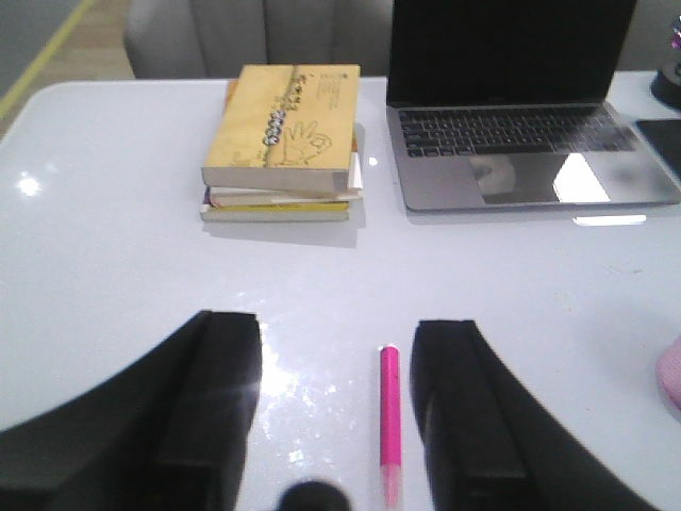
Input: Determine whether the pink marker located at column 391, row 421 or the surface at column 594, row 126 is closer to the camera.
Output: The pink marker located at column 391, row 421, I think.
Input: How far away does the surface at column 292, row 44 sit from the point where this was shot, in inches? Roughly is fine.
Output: It's roughly 40 inches from the lens.
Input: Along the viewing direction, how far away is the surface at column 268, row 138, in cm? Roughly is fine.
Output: I'd estimate 54 centimetres.
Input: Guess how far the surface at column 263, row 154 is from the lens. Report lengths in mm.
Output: The depth is 522 millimetres.
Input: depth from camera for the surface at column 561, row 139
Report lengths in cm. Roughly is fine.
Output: 64 centimetres from the camera.
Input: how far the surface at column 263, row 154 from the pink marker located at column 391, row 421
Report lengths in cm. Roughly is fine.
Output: Roughly 28 centimetres.
